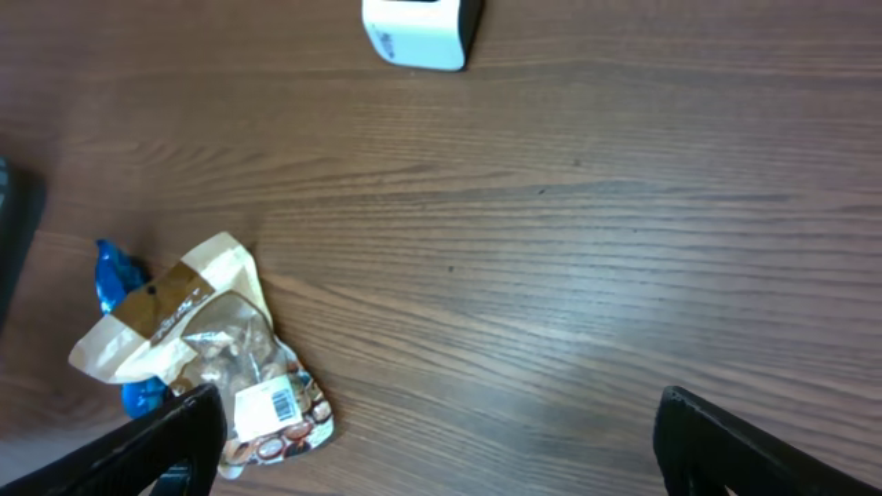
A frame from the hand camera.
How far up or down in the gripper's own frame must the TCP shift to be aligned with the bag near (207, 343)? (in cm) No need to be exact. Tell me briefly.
Shift 16 centimetres down.
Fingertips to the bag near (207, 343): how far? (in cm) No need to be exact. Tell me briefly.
Roughly 34 centimetres.
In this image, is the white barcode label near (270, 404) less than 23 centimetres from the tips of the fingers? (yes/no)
no
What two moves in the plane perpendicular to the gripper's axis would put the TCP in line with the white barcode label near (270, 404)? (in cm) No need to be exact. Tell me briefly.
Move 13 centimetres left and 19 centimetres down.
